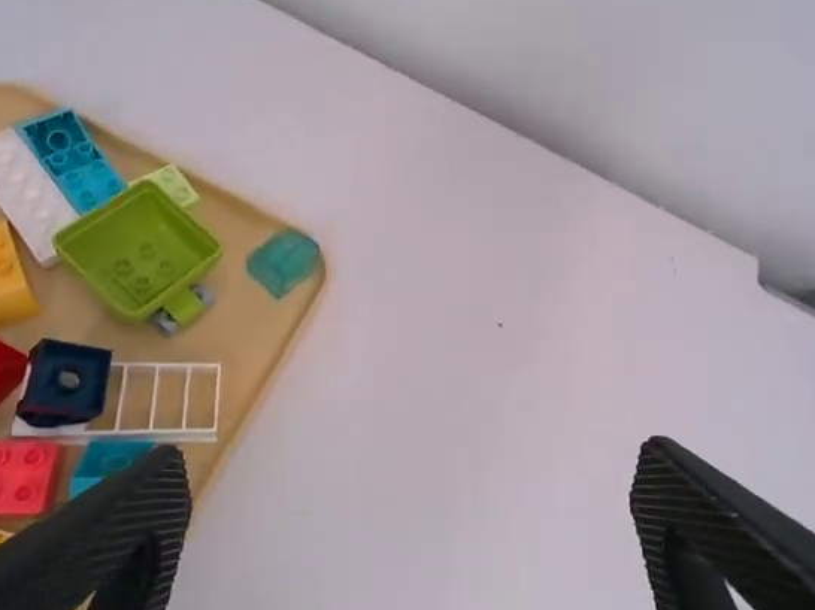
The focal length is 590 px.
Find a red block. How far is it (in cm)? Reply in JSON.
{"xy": [14, 478], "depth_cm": 27.0}
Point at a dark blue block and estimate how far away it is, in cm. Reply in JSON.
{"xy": [63, 382], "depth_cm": 27.1}
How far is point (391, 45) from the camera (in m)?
0.52
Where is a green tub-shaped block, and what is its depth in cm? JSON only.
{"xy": [138, 252], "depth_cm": 33.6}
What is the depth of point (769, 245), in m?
0.52
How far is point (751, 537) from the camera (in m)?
0.06
